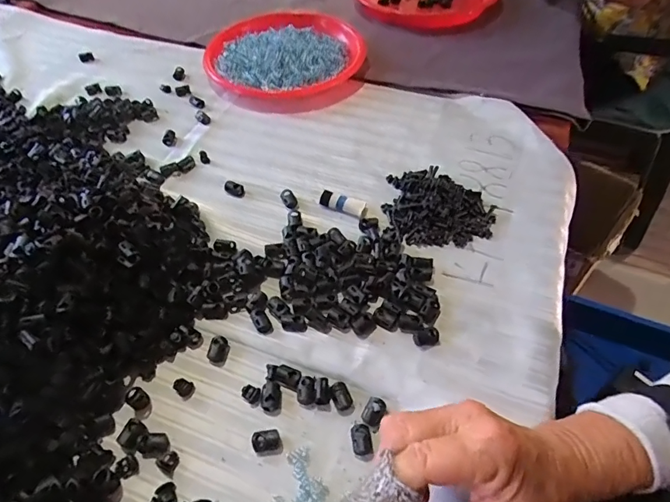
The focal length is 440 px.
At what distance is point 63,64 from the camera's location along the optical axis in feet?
2.09

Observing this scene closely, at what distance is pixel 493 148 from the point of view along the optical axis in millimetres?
496

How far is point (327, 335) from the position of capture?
14.49 inches

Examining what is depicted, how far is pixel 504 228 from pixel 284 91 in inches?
12.87

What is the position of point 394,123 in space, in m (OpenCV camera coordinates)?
(0.074, -0.158, 0.539)

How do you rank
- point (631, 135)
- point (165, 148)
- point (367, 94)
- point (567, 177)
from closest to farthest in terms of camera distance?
point (567, 177), point (165, 148), point (367, 94), point (631, 135)

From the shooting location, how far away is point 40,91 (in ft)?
1.96

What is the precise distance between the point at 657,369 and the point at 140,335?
2.144 feet

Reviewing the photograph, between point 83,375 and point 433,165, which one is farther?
point 433,165

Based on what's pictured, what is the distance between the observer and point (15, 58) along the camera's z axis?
64.1 cm

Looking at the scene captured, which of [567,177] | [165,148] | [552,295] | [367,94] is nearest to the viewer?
[552,295]

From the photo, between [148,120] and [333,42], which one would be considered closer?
[148,120]

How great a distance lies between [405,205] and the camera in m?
0.45

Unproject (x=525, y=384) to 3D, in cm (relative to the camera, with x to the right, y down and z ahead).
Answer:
(14.6, 10.3, 33.6)

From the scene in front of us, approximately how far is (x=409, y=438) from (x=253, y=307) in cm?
18.9

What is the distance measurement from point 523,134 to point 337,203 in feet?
0.75

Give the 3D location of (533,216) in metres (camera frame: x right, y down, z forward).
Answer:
(0.197, -0.034, 0.434)

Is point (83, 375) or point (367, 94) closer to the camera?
point (83, 375)

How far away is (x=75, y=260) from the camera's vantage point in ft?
1.16

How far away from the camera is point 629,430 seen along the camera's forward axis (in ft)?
0.86

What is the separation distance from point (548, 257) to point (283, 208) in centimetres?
26.2

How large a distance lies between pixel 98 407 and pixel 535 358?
33.6 centimetres

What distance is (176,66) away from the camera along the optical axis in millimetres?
629
